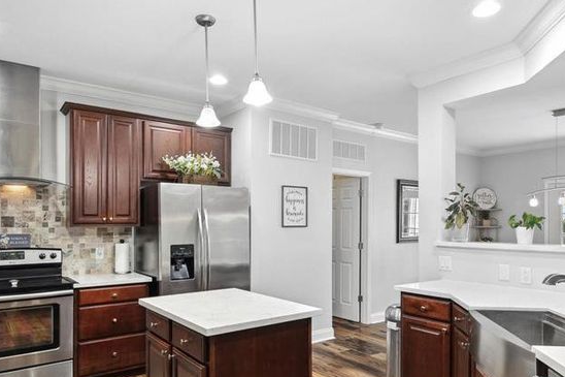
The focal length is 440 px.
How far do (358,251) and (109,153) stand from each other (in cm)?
345

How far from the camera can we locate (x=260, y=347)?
2.20 m

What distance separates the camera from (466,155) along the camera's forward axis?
788cm

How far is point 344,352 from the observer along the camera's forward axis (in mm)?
4590

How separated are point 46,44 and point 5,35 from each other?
260 mm

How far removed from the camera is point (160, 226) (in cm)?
395

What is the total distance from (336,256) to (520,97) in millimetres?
3356

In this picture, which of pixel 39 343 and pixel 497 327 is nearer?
pixel 497 327

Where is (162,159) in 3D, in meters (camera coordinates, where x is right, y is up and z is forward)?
(-1.19, 0.28, 4.44)

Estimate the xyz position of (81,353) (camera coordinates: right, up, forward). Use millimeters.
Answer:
(-1680, -1389, 3637)

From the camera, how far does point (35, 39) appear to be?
3.30 meters

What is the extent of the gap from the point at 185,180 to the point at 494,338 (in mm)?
3099

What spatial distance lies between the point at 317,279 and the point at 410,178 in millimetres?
2491

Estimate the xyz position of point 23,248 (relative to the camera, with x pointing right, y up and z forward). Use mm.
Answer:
(-2199, -516, 3756)

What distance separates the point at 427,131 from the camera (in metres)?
3.93

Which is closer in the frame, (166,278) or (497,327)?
(497,327)

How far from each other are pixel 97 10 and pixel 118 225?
216 centimetres

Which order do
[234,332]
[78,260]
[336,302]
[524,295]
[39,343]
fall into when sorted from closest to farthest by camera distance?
[234,332] → [524,295] → [39,343] → [78,260] → [336,302]

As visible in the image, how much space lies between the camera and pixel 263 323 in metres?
2.18

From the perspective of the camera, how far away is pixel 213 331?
2011 millimetres

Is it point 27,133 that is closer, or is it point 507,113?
point 27,133

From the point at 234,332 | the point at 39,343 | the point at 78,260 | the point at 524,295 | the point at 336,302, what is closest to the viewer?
the point at 234,332

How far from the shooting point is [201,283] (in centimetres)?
407
